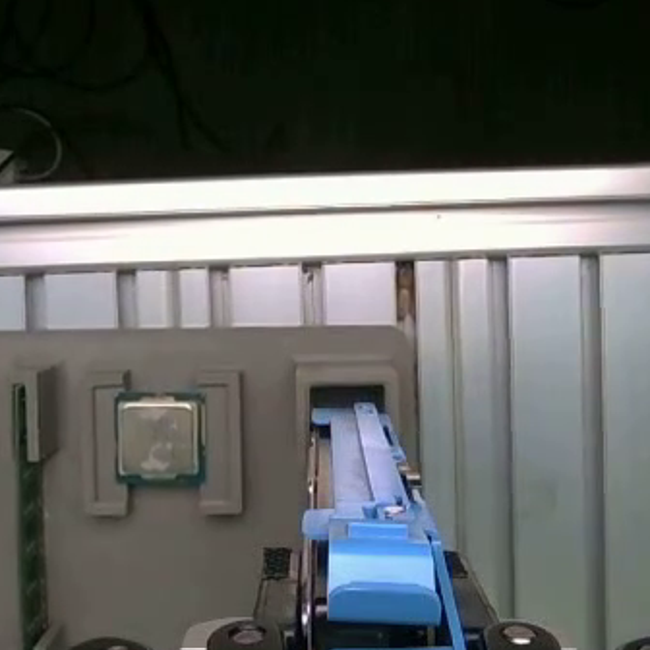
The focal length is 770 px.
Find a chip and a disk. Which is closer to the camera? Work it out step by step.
Chip: at (159, 440), depth ≈ 30.8 cm
Disk: at (358, 453), depth ≈ 20.3 cm
Comparison: 20.3 < 30.8
Closer to the camera: disk
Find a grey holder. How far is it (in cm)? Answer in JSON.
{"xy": [196, 356], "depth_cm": 31.7}
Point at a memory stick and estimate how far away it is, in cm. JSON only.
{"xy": [29, 531], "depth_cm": 30.5}
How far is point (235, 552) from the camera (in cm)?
32.1
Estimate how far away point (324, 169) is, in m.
1.140
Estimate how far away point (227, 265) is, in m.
0.327
